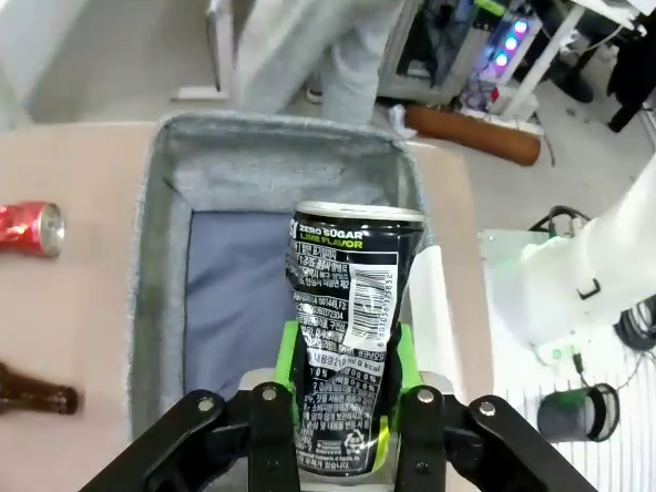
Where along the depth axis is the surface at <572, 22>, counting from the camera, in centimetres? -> ~106.8 centimetres
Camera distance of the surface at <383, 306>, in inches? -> ~5.0 inches
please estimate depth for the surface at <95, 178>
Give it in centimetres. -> ~38.4 centimetres
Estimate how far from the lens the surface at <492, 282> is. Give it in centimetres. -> ~54.6 centimetres
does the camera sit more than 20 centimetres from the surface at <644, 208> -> yes
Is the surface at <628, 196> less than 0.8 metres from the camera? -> yes
